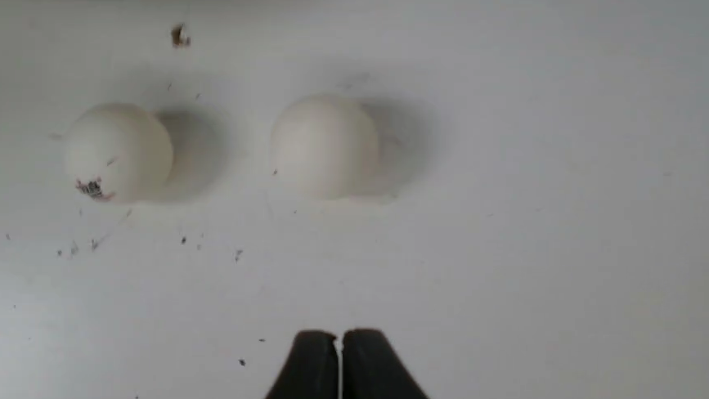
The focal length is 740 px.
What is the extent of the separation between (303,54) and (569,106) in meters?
0.108

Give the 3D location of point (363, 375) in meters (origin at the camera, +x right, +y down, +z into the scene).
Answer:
(0.001, 0.023, 0.098)

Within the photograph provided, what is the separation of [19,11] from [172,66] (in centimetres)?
7.7

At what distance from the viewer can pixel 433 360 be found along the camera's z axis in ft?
0.906

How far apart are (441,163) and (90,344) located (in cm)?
15.5

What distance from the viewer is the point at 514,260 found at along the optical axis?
0.922ft

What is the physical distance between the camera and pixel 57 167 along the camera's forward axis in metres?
0.304

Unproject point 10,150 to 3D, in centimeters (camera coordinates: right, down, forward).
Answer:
(-14.6, -2.1, 30.7)

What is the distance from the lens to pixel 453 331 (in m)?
0.278

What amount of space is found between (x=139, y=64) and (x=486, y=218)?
0.158 m

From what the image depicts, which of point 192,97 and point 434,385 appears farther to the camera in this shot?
point 192,97

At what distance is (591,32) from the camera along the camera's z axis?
0.300 m

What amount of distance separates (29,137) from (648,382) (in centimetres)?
26.0

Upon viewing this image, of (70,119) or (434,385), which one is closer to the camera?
(434,385)

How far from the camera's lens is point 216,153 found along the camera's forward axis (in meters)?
0.300

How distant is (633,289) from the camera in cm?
27.6

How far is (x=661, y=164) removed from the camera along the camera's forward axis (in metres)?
0.285

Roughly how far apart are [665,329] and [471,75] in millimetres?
118

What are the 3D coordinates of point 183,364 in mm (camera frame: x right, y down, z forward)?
(-66, 64, 283)

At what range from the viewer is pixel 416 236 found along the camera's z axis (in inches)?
11.25
